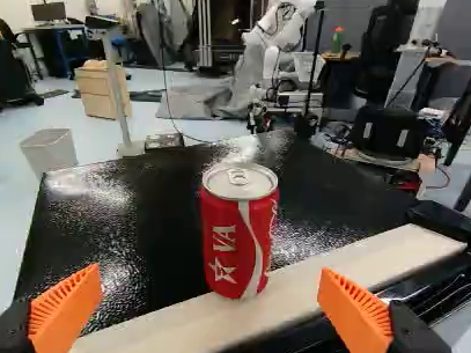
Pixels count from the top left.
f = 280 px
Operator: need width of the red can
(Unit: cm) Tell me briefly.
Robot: A grasp on the red can requires a jaw opening of about 5.0 cm.
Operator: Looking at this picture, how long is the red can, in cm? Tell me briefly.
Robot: Tip to tip, the red can measures about 11.1 cm.
